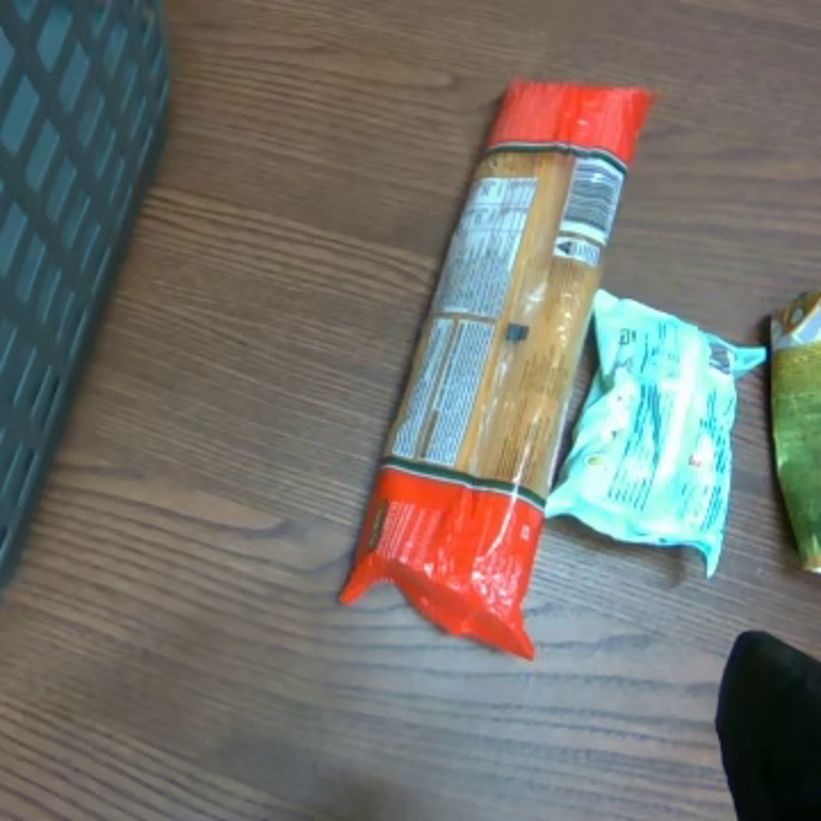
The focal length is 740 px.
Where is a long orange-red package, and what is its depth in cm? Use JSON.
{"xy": [454, 516], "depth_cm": 32.9}
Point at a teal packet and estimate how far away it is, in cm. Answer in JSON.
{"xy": [641, 489], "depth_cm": 33.4}
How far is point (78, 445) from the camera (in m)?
0.389
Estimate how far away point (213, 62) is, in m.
0.455
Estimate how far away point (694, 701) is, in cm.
33.5
